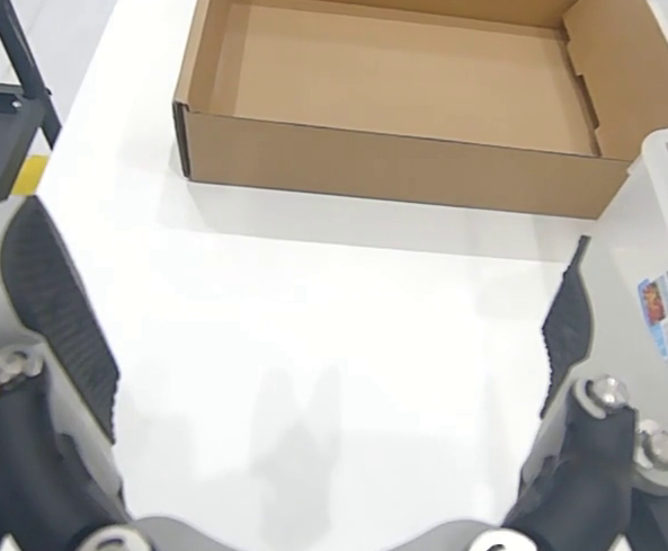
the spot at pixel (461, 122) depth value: 39.6 cm
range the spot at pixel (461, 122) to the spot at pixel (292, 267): 18.0 cm
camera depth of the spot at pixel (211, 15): 33.0 cm
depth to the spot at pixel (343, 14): 43.1 cm
